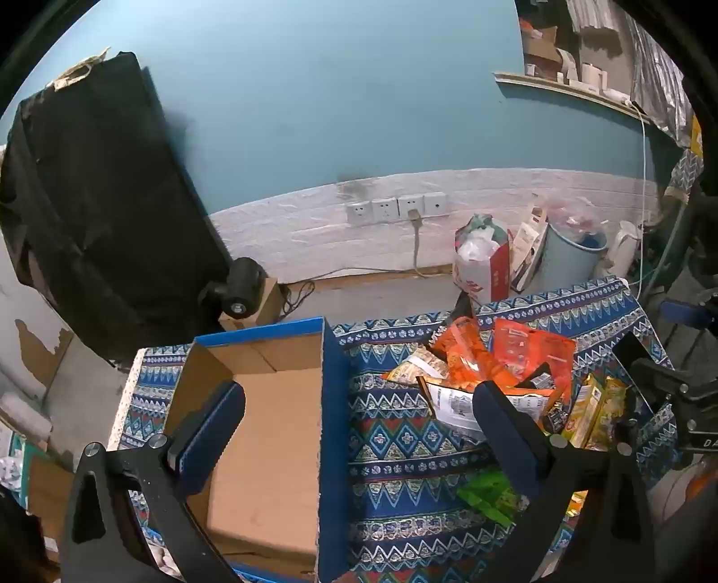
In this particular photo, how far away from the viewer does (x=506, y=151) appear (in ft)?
2.203

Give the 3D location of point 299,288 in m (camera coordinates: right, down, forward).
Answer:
(-0.239, -0.058, 1.115)

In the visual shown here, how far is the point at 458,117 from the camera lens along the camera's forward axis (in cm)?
61.8

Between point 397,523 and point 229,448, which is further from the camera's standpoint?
point 229,448

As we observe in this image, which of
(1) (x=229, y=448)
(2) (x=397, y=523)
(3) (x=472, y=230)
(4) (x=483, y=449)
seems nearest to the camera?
(2) (x=397, y=523)

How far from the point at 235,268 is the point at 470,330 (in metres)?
0.886

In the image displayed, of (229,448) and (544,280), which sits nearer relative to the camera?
(229,448)

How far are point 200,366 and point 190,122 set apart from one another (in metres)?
0.762

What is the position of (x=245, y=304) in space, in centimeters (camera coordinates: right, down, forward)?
(-38.1, 0.7, 88.4)

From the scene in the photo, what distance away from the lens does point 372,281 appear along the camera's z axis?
1.076 m

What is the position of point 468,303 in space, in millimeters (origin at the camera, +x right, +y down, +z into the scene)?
(155, 2, 362)

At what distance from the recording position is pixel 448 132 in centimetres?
65.8

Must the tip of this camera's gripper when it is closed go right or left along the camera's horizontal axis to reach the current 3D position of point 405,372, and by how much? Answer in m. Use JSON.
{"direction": "right", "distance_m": 0.063}

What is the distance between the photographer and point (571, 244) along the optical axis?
25.22 inches

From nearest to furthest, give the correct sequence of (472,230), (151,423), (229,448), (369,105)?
(229,448) < (151,423) < (369,105) < (472,230)

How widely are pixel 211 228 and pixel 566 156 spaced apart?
1.310 metres

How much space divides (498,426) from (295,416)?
0.345 m

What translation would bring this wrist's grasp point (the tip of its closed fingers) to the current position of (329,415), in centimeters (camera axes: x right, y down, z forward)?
(-2.9, 8.3, 13.8)

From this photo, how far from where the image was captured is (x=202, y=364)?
0.378 meters

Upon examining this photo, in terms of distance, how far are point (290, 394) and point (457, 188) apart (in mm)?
767

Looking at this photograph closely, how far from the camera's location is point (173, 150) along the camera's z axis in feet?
2.205

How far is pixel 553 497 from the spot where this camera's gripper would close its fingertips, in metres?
0.102

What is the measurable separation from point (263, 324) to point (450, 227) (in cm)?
73.9

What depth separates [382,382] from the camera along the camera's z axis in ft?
1.228

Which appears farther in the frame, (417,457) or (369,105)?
(369,105)

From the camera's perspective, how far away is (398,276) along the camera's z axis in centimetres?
105.6

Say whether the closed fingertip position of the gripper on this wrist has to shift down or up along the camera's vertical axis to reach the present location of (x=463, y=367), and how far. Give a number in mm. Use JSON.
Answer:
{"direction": "down", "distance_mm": 45}
